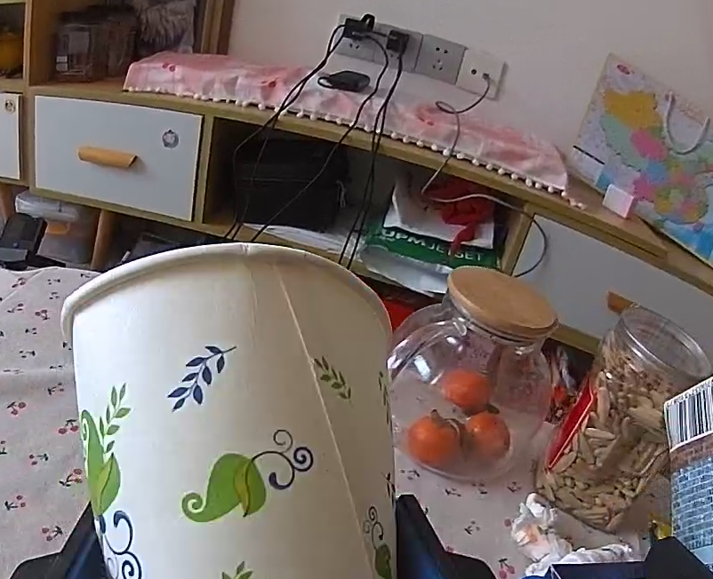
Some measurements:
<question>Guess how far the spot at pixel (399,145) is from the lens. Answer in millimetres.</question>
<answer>872</answer>
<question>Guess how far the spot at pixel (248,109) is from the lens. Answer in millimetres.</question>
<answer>889</answer>
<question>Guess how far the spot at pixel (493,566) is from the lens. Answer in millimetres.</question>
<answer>330</answer>
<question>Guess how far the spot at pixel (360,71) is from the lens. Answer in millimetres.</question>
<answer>1051</answer>
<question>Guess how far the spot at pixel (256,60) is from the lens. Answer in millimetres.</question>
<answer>1107</answer>
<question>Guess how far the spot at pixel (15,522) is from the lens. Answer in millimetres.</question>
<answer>255</answer>
